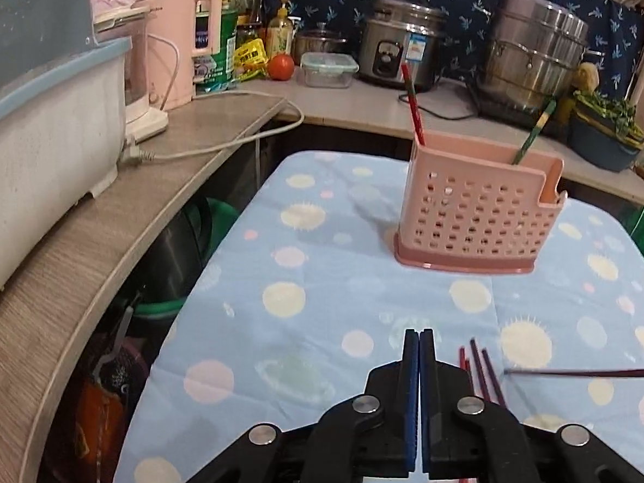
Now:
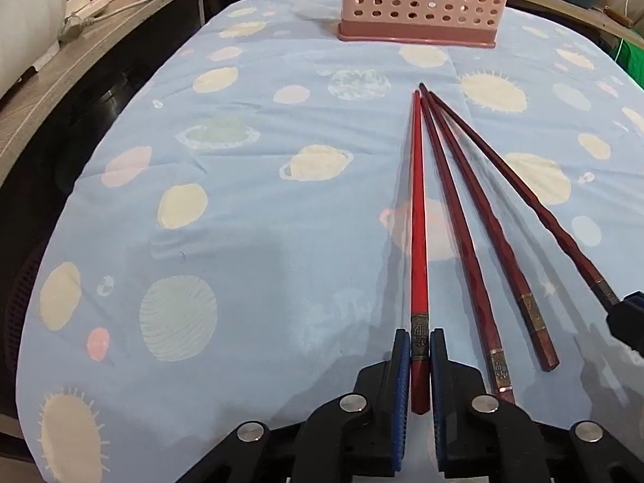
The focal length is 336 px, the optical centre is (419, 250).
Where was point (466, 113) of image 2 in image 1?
[501, 376]
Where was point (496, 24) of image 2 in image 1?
[537, 251]
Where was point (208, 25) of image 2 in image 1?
[267, 189]
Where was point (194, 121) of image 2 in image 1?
[271, 353]
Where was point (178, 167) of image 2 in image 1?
[264, 407]
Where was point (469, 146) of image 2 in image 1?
hidden
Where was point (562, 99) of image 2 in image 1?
[583, 340]
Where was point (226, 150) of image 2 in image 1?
[307, 402]
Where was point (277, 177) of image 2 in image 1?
hidden
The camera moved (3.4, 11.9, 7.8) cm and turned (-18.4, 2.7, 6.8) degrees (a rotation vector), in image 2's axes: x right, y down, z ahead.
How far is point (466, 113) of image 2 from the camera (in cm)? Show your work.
Match in image 1: (501, 376)
Lens distortion: too large to triangulate
Estimated depth ~ 24.7 cm
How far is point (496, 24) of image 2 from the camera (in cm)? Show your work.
Match in image 1: (537, 251)
Lens distortion: too large to triangulate
Estimated depth ~ 32.1 cm
